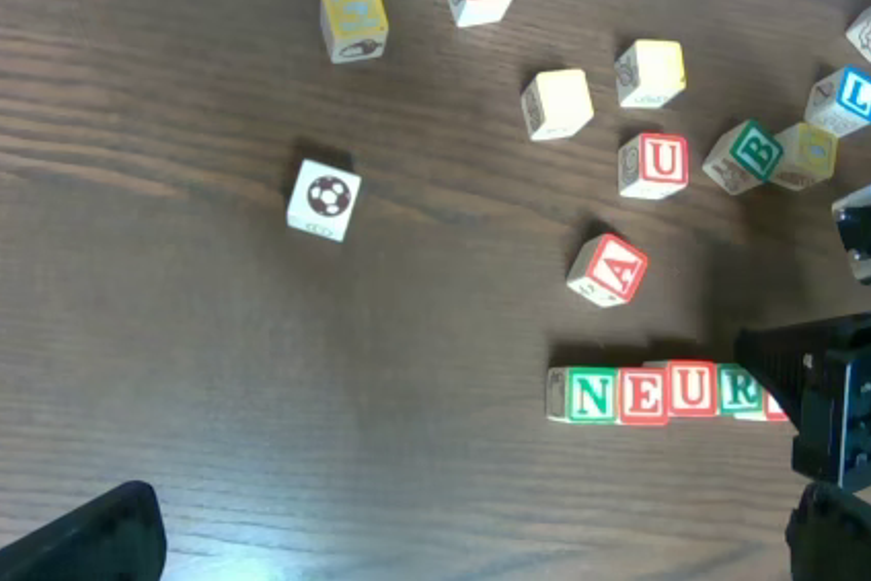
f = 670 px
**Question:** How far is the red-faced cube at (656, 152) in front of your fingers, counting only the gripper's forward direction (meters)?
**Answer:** In the pointing direction, the distance still to close between the jaws and the red-faced cube at (656, 152) is 0.31 meters.

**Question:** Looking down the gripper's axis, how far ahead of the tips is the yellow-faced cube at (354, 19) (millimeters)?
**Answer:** In the gripper's forward direction, the gap from the tips to the yellow-faced cube at (354, 19) measures 311 millimeters.

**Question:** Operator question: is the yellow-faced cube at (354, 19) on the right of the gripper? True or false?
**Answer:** False

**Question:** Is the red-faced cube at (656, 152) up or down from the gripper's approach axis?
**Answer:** To aim directly at the red-faced cube at (656, 152), the end effector must shift, in its own frame, down.

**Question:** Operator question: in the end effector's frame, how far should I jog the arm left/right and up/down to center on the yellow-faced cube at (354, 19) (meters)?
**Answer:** The alignment correction needed for the yellow-faced cube at (354, 19) in the gripper frame is 0.06 meters to the left and 0.04 meters up.

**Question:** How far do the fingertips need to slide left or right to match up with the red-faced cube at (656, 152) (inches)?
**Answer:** For the fingers to line up with the red-faced cube at (656, 152), the hand should shift 4 inches to the right.

